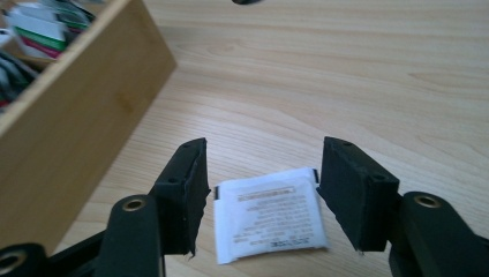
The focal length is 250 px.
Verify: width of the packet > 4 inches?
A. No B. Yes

A

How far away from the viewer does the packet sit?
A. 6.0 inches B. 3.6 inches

A

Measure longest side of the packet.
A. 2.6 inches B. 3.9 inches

A

